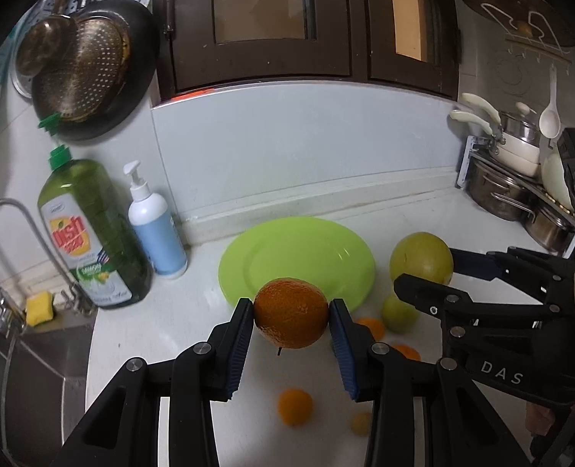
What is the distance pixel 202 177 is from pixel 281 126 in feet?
0.50

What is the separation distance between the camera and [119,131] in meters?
0.26

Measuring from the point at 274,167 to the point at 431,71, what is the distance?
1.673 feet

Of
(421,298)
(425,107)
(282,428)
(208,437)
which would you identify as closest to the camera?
(208,437)

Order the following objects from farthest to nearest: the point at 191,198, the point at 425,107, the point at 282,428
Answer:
the point at 425,107 > the point at 191,198 > the point at 282,428

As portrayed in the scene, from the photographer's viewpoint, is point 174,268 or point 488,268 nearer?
point 488,268

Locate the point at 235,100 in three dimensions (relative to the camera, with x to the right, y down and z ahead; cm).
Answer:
(-7.8, -20.1, 30.8)

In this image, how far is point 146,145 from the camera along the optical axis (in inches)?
11.59

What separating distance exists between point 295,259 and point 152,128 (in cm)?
29.9

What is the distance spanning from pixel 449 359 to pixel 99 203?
340mm

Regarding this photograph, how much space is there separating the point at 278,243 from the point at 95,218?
27.8 centimetres

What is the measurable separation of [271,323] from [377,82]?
1.741 feet

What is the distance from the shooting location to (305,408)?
164 mm

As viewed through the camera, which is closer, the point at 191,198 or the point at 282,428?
the point at 282,428

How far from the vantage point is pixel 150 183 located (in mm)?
330

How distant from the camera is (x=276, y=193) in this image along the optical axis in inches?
16.58

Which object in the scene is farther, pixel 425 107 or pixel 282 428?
pixel 425 107

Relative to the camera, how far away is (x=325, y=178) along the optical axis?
43.8cm

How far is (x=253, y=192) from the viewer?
40.7cm

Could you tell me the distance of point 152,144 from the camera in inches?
11.72

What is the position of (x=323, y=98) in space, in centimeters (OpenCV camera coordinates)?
(5.9, -22.9, 34.6)

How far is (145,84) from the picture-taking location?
0.23 metres

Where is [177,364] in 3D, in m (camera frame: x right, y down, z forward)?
(-0.038, 0.044, 0.064)
